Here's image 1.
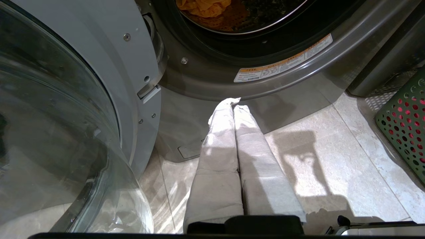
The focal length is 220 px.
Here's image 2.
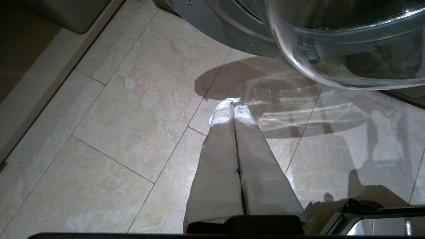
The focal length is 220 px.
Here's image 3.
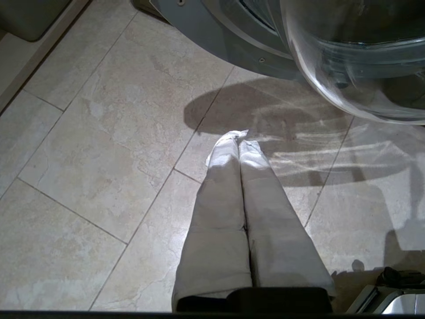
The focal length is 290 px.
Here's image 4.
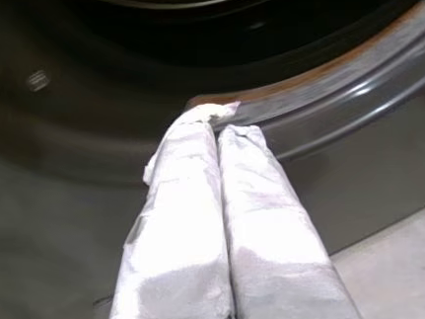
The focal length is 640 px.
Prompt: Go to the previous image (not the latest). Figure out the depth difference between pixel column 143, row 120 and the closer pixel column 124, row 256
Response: 10.2 centimetres

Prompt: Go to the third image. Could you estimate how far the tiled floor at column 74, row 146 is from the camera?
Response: 73.9 centimetres

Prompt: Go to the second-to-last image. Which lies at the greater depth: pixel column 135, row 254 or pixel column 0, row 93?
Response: pixel column 0, row 93

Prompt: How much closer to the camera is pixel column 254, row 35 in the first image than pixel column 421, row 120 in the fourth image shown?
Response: 14.3 centimetres

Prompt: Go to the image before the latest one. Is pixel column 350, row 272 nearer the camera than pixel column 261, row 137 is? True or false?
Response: true

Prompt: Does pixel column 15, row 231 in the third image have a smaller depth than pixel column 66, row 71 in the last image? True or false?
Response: false

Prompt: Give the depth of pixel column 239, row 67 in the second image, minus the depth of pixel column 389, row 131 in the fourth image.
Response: 11.6 centimetres

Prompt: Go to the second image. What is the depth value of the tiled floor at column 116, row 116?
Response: 73.5 centimetres

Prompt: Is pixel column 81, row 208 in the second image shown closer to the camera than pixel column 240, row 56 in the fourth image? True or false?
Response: false

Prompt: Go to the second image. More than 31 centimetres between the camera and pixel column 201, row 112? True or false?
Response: true

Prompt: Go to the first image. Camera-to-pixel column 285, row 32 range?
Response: 50.4 centimetres

